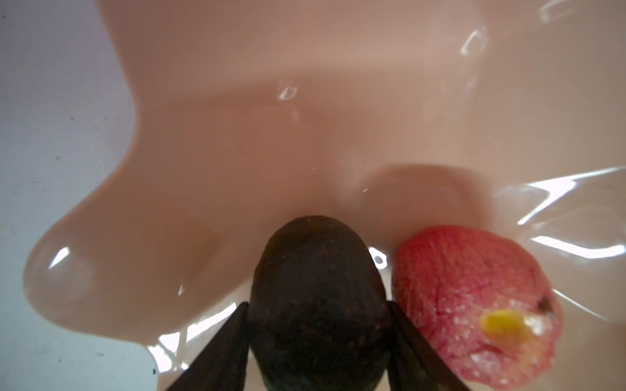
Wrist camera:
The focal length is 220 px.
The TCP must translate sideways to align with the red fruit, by 6.6 centimeters right.
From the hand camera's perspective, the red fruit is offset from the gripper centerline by 1.3 centimeters up.
